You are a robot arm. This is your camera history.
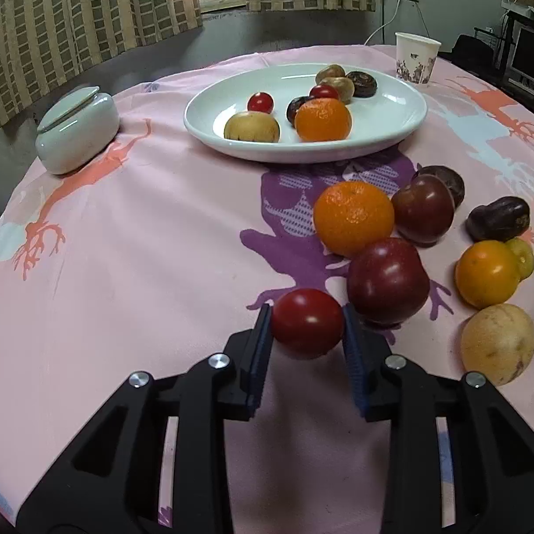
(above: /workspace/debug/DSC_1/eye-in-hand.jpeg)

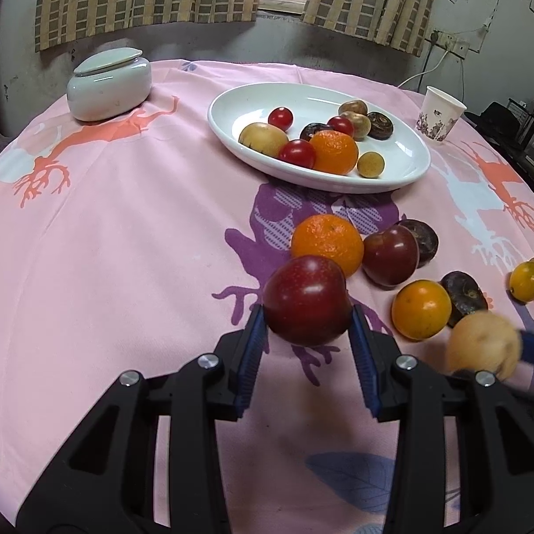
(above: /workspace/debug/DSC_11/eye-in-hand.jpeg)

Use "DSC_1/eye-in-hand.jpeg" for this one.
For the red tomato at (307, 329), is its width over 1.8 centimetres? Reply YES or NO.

YES.

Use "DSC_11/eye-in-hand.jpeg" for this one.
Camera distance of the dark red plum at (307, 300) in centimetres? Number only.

10.3

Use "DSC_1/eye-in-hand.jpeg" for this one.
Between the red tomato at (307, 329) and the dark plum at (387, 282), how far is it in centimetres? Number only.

3.9

